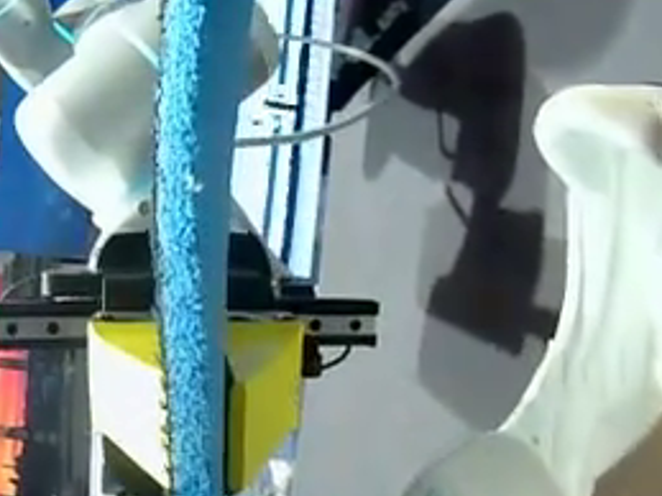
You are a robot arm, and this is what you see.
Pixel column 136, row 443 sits 3.6 in from the camera.
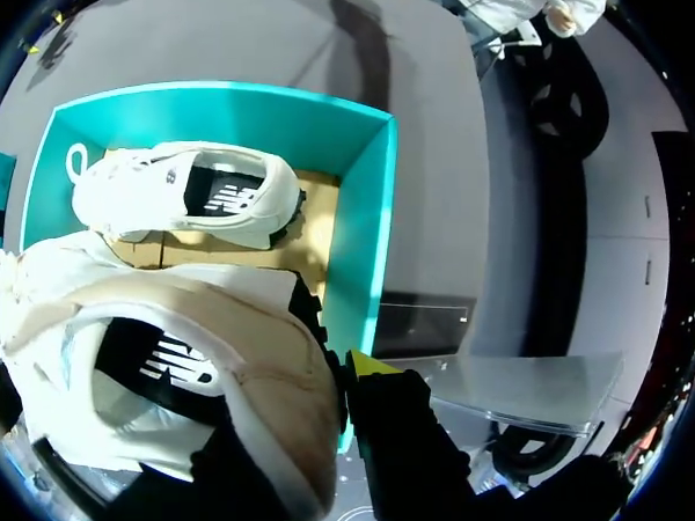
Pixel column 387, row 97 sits 12.7 in from the camera.
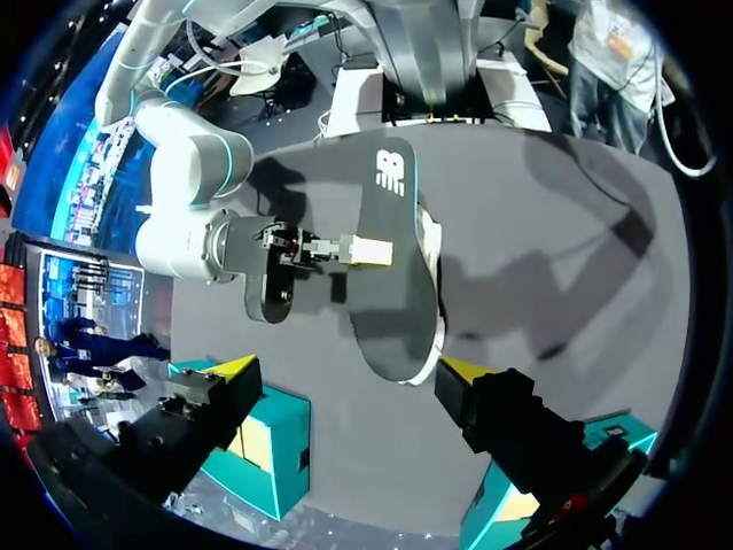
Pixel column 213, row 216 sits 9.5 in from the camera.
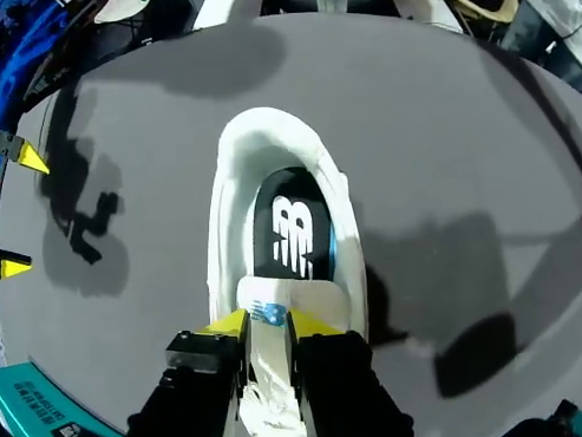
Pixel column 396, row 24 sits 9.2 in from the camera.
